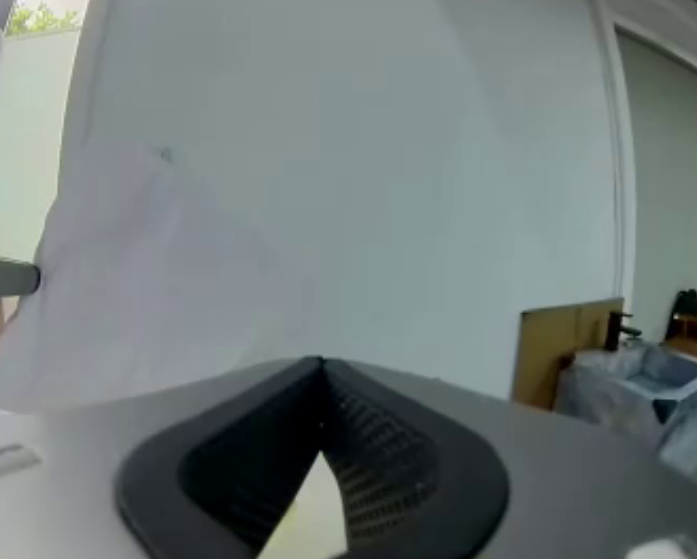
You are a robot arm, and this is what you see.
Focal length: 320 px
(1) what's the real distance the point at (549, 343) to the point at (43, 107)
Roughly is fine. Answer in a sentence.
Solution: The segment joining the point at (549, 343) and the point at (43, 107) has a length of 100 inches.
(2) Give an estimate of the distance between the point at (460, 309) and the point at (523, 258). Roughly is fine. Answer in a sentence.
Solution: A straight line from the point at (460, 309) to the point at (523, 258) would be 13 inches long.
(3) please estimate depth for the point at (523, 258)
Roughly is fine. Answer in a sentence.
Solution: The point at (523, 258) appears at a camera distance of 47 inches.
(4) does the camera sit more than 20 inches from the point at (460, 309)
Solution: yes
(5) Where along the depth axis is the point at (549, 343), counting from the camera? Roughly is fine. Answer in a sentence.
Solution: The picture puts the point at (549, 343) at a depth of 50 inches.
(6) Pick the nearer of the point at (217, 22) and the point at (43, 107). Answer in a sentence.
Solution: When the point at (217, 22) and the point at (43, 107) are compared by distance to the camera, the closer is the point at (217, 22).
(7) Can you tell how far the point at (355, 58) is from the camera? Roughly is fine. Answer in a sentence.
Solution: The camera is separated from the point at (355, 58) by 36 inches.
